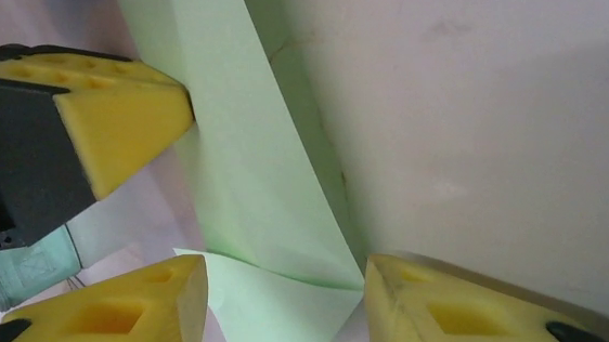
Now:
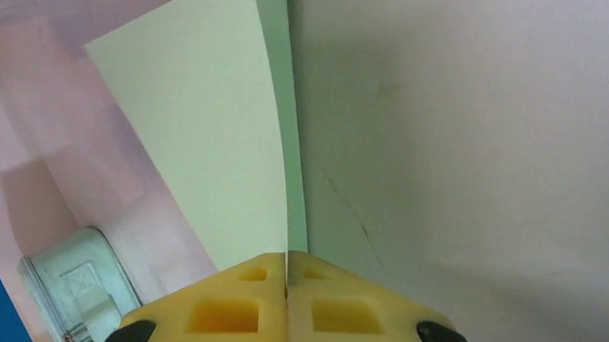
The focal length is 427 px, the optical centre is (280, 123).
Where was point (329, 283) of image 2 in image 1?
on the gripper
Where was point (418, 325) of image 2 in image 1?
on the gripper
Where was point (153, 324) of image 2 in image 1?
on the gripper
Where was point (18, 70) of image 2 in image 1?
out of view
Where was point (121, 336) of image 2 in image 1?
on the gripper
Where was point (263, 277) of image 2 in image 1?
on the gripper
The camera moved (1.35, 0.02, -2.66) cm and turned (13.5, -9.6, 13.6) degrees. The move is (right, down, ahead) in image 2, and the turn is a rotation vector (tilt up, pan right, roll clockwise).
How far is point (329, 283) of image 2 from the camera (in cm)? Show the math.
Match in image 1: it moves with the camera, so can't triangulate
Depth ≈ 7.6 cm
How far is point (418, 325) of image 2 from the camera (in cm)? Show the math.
Match in image 1: it moves with the camera, so can't triangulate
Depth ≈ 6.3 cm
